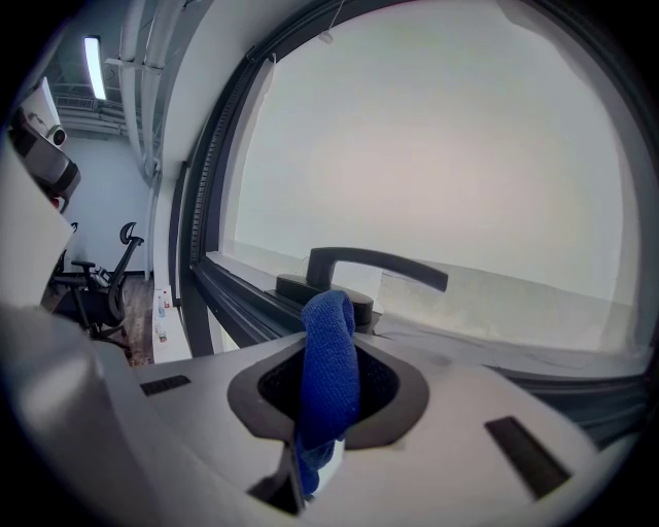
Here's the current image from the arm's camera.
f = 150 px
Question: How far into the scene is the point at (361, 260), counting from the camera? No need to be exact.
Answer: Somewhere near 13 centimetres.

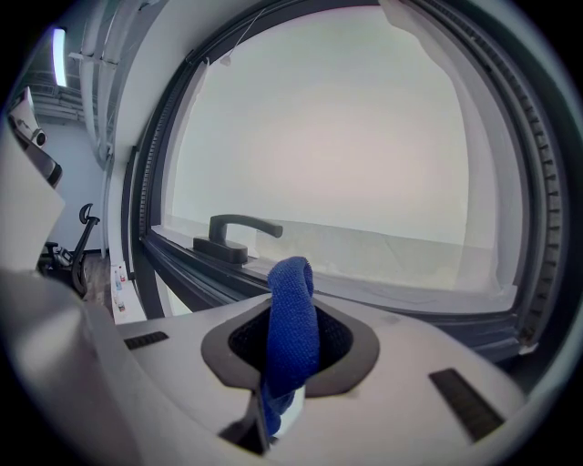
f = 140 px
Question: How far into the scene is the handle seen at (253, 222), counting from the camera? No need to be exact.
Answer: Somewhere near 16 centimetres.

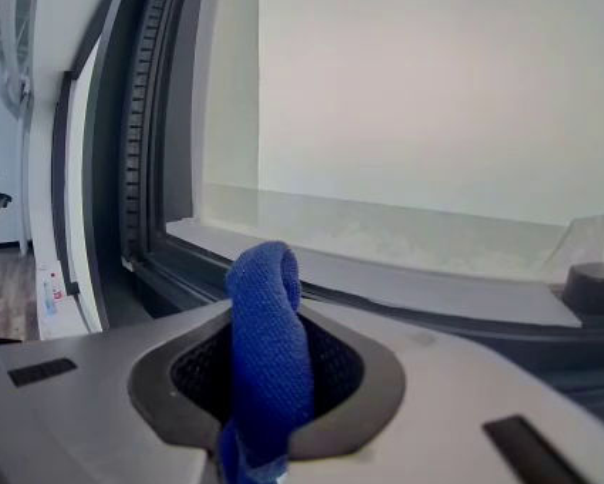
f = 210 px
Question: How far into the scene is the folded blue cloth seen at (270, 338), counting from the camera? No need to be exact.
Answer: Somewhere near 8 centimetres.

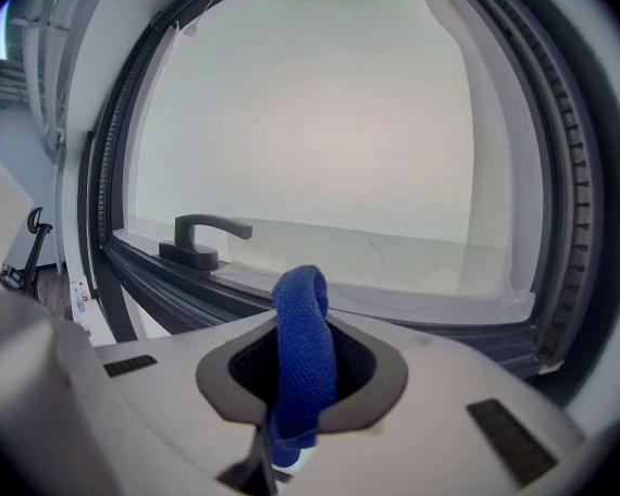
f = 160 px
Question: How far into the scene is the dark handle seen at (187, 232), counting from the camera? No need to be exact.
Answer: Somewhere near 18 centimetres.

